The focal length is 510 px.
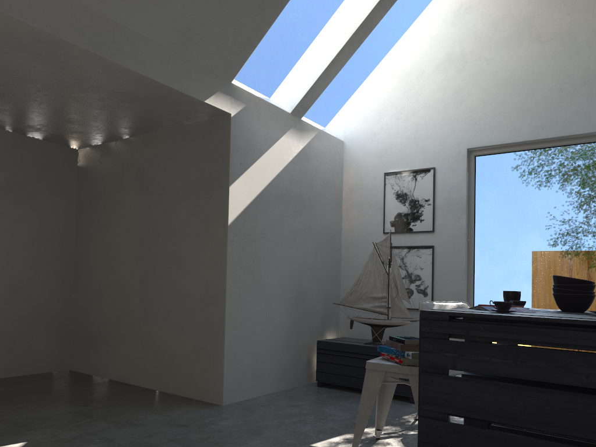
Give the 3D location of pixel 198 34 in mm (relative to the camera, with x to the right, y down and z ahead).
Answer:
(-632, -1216, 3350)

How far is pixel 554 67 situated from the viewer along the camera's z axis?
4432 millimetres

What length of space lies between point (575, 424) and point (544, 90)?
317cm

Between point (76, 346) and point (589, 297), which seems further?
point (76, 346)

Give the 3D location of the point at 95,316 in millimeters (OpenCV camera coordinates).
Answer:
(-1838, 839, 4407)

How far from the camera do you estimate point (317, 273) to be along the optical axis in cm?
477

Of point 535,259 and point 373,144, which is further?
point 373,144

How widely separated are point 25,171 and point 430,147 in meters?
3.63

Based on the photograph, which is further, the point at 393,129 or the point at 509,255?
the point at 393,129

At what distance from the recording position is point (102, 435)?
266 centimetres

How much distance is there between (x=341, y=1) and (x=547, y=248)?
9.72 m

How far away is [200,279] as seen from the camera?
12.4 ft

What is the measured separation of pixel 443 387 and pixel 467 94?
10.5 feet

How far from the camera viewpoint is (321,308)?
4811 millimetres

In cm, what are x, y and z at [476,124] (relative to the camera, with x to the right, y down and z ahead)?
(152, -84, 469)

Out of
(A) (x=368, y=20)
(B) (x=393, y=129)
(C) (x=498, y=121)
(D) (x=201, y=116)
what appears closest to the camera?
(D) (x=201, y=116)

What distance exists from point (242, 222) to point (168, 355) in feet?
4.00

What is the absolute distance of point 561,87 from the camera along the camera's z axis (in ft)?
14.4

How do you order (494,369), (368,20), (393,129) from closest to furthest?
(494,369) → (368,20) → (393,129)

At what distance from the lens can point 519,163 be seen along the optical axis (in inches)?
179

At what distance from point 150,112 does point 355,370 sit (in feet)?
8.65

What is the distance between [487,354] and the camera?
219 centimetres

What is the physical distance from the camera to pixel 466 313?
2266 mm
